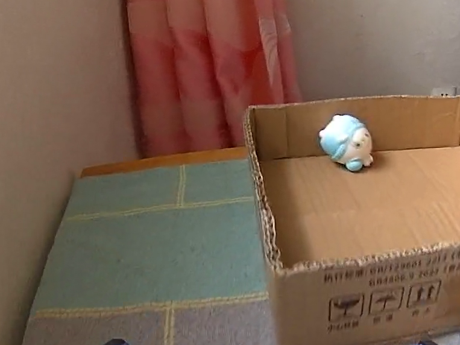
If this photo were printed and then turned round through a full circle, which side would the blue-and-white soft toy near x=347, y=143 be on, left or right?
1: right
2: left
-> 1
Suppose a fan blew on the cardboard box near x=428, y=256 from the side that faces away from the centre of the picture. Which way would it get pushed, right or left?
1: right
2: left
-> 2
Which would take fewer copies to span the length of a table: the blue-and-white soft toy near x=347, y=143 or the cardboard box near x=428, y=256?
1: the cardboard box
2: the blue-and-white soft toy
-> 1
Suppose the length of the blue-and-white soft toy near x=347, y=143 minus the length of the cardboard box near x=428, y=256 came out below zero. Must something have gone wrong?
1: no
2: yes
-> 1
